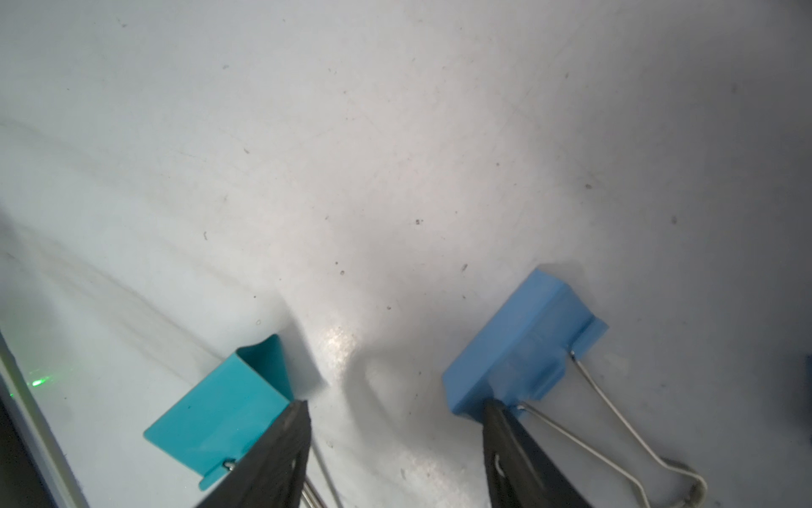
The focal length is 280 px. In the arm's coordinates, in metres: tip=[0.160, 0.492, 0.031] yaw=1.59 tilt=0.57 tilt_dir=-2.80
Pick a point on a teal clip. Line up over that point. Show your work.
Teal clip: at (209, 429)
Spot straight below the gripper: (404, 400)
Error right in the image ≈ -0.070 m
Error up in the image ≈ -0.011 m
Image right, in the arm's axes = (cos(yaw), sin(yaw)) = (cos(1.59), sin(1.59)) = (-0.019, 1.000)
Image up, in the arm's axes = (-sin(yaw), cos(yaw)) = (-1.000, -0.019)
Move = error right · image right + error up · image up = -0.070 · (-0.019, 1.000) + (-0.011) · (-1.000, -0.019) = (0.012, -0.070) m
Goal = tip + move = (0.160, 0.492) + (0.012, -0.070) = (0.172, 0.422) m
Distance to move = √(0.012² + (-0.070)²) = 0.071 m
Lined up before the move (within 0.02 m)? 0.071 ≥ 0.02, so no
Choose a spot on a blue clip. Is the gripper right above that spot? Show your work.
Blue clip: at (508, 367)
Spot straight below the gripper: (404, 400)
Error right in the image ≈ 0.036 m
Error up in the image ≈ 0.016 m
Image right, in the arm's axes = (cos(yaw), sin(yaw)) = (cos(1.59), sin(1.59)) = (-0.019, 1.000)
Image up, in the arm's axes = (-sin(yaw), cos(yaw)) = (-1.000, -0.019)
Move = error right · image right + error up · image up = 0.036 · (-0.019, 1.000) + 0.016 · (-1.000, -0.019) = (-0.017, 0.036) m
Goal = tip + move = (0.160, 0.492) + (-0.017, 0.036) = (0.143, 0.528) m
Distance to move = √((-0.017)² + 0.036²) = 0.040 m
Lined up (within 0.02 m)? 0.040 ≥ 0.02, so no
